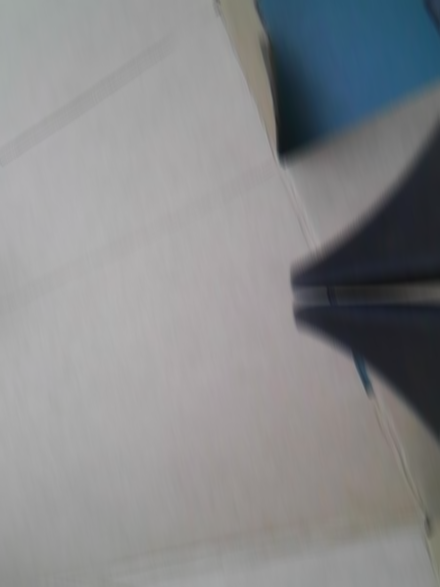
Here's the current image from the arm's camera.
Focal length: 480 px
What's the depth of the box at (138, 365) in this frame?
10.7 inches
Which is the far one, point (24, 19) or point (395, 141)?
point (24, 19)
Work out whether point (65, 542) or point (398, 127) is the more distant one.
point (65, 542)
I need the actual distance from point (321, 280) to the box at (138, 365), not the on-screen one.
7.4 inches
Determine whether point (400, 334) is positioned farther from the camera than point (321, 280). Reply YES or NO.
NO
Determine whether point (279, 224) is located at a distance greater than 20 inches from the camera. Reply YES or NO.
NO
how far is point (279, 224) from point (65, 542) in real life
8.6 inches
